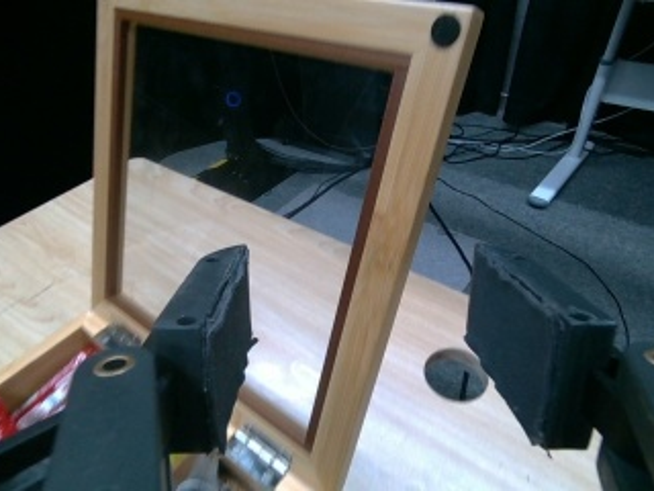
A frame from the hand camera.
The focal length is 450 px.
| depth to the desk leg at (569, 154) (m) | 1.697 |
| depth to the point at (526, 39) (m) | 1.754 |
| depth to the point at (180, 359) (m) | 0.070 |
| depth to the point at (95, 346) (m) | 0.325 |
